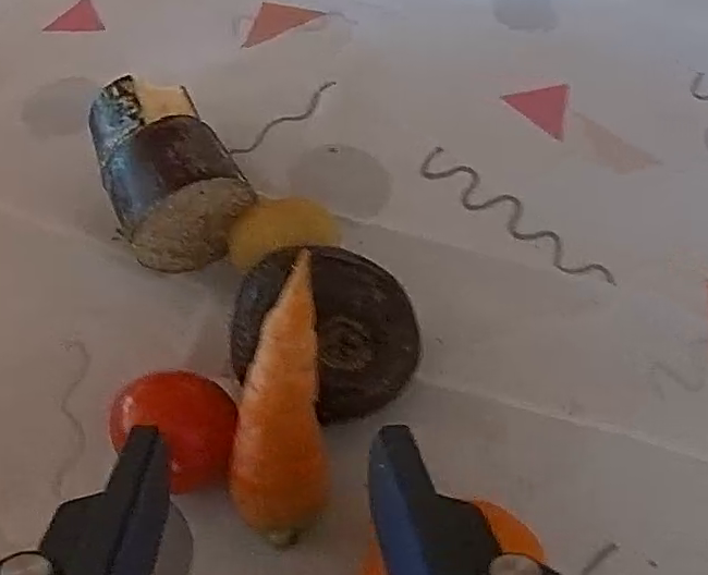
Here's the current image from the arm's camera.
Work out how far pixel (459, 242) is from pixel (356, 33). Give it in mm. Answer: 95 mm.
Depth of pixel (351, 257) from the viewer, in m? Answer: 0.156 m.
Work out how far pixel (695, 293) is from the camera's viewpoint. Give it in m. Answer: 0.179 m.
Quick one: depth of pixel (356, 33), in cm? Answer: 23.1 cm.
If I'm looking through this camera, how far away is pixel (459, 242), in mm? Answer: 187 mm.
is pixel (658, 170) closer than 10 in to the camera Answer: Yes.
